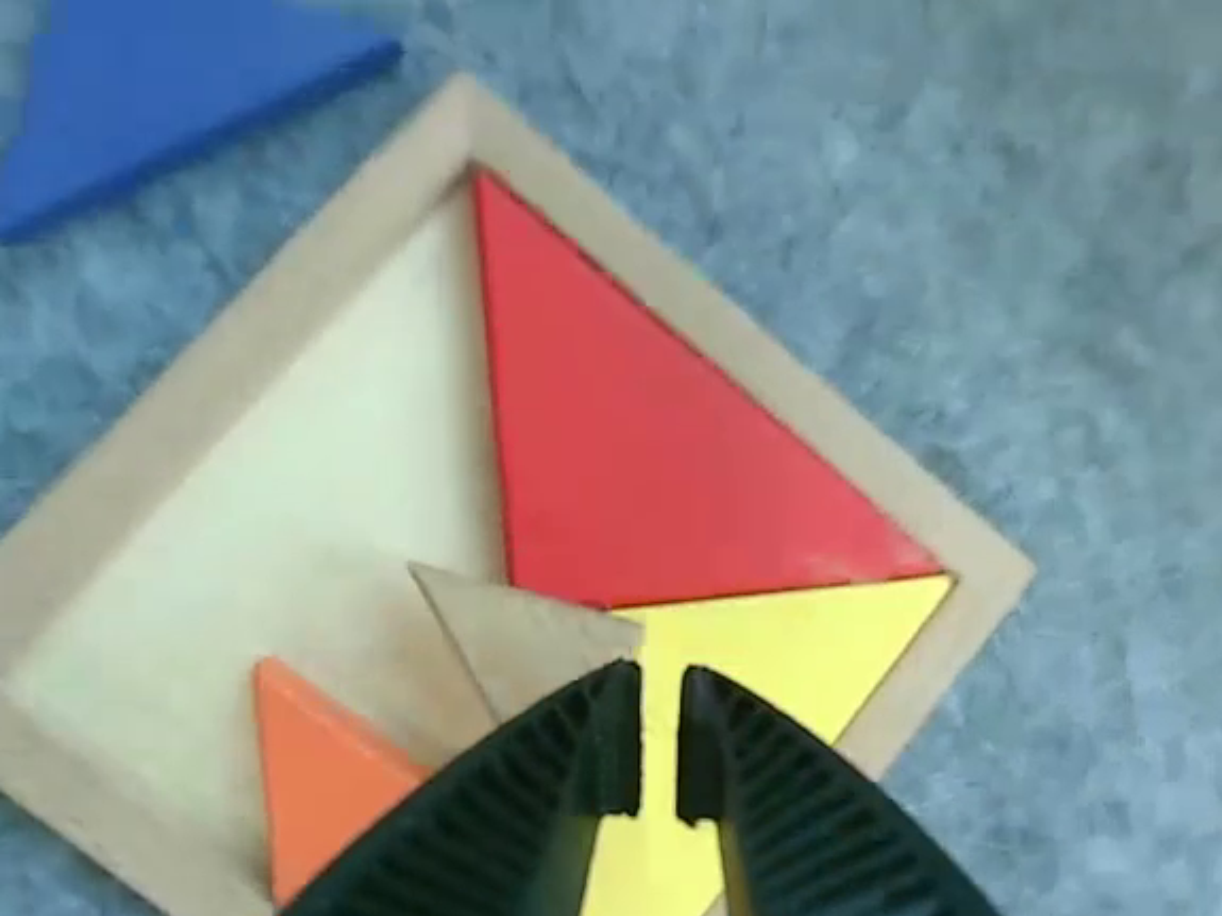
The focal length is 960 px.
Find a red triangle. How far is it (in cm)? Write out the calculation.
Location: (653, 487)
Edges: (527, 585), (714, 365)
Apparent size = √((714 - 527)² + (585 - 365)²) = 289 px
Actual size ≈ 4.4 cm
Distance = focal length · actual size / apparent size = 960 · 4.4 / 289 = 14.6 cm
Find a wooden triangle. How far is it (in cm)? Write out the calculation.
Location: (502, 647)
Edges: (494, 713), (528, 593)
Apparent size = √((528 - 494)² + (713 - 593)²) = 125 px
Actual size ≈ 1.9 cm
Distance = focal length · actual size / apparent size = 960 · 1.9 / 125 = 14.6 cm
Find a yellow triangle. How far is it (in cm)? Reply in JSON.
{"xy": [815, 649], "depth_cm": 14.9}
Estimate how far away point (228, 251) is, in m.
0.147
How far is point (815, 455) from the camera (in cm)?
15.2
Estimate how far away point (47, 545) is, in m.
0.132
